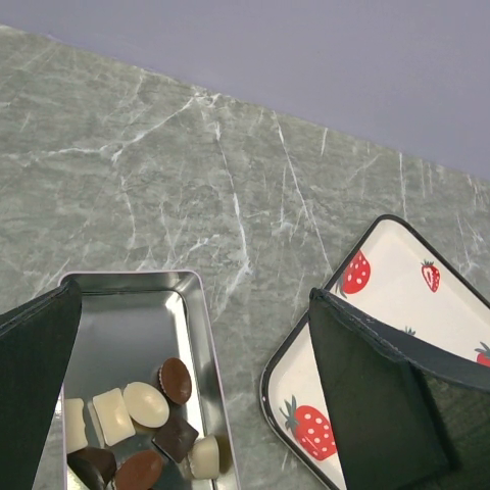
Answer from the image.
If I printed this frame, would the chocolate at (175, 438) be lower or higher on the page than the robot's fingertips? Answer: In the frame, the chocolate at (175, 438) appears lower than the robot's fingertips.
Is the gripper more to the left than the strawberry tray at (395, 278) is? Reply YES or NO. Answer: YES.
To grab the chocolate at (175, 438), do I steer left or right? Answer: Left, judging by the image.
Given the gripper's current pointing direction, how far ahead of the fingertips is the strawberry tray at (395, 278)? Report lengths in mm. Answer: About 213 millimetres, forward only.
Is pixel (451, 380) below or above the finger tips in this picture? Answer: Pixel (451, 380) appears below the finger tips in the picture.
